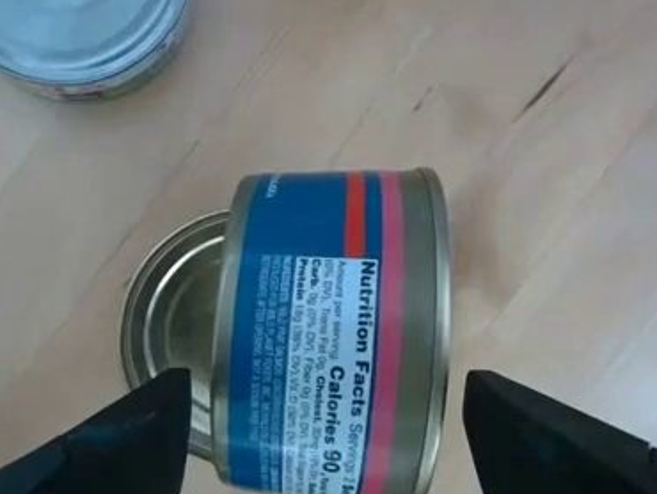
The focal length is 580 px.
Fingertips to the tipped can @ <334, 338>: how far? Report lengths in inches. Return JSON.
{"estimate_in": 0.5}
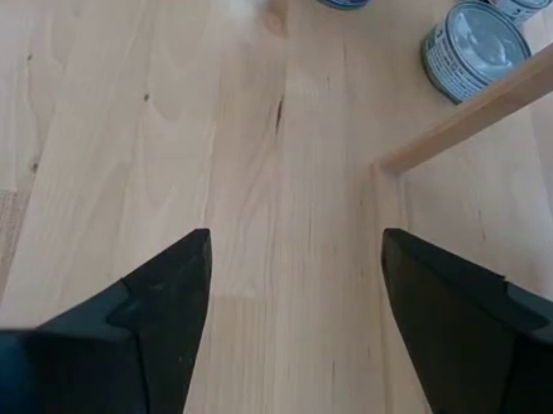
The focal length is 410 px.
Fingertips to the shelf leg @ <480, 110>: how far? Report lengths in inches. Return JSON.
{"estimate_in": 6.1}
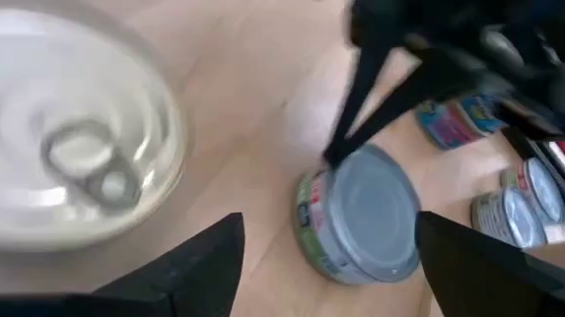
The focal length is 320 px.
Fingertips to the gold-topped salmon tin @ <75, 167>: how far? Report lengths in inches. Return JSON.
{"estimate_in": 3.3}
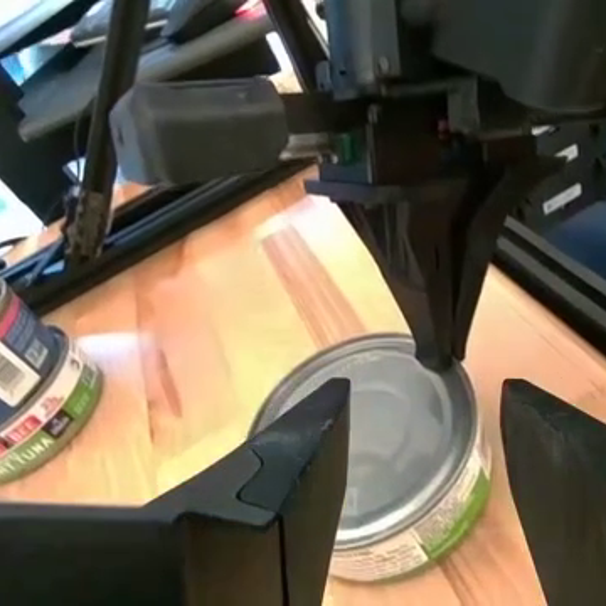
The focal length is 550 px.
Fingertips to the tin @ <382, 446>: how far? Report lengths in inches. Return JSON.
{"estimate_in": 3.5}
